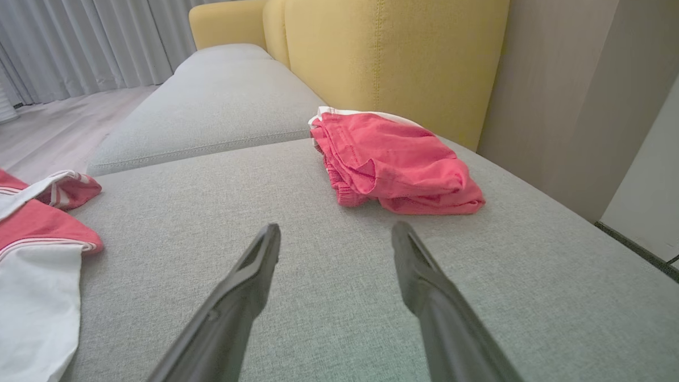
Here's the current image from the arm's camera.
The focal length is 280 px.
What depth does the camera see the garment at pixel (19, 249) at?
Options: 2.1cm | 17.9cm | 4.3cm | 8.8cm

17.9cm

how far apart the garment at pixel (19, 249) and the yellow backrest at pixel (388, 50)
Options: 34.4cm | 56.4cm | 21.0cm | 92.4cm

56.4cm

Would the spot at (54, 303) be farther from the viewpoint than the yellow backrest at pixel (388, 50)?
Options: No | Yes

No

